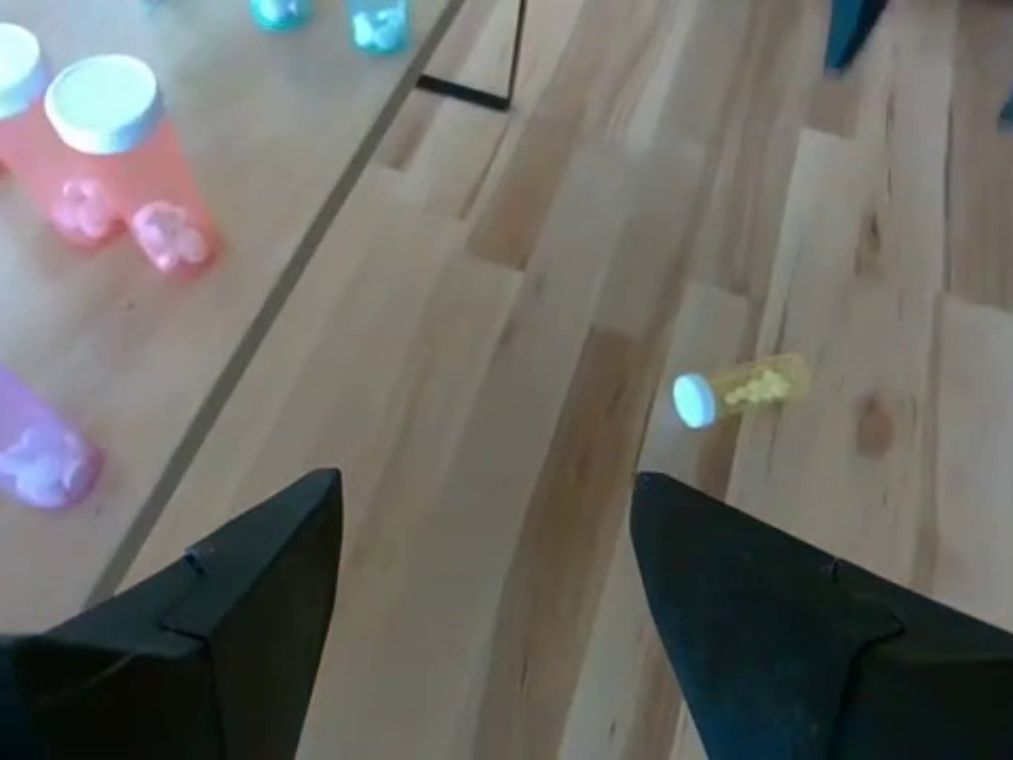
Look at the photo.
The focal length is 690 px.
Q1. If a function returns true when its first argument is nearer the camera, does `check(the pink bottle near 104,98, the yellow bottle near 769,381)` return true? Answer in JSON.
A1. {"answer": "yes"}

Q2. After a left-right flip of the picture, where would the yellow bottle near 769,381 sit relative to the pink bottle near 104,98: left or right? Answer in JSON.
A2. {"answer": "left"}

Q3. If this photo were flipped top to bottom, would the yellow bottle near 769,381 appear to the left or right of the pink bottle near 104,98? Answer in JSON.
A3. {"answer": "right"}

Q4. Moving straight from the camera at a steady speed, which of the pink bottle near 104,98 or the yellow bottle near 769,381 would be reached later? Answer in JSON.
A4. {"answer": "the yellow bottle"}

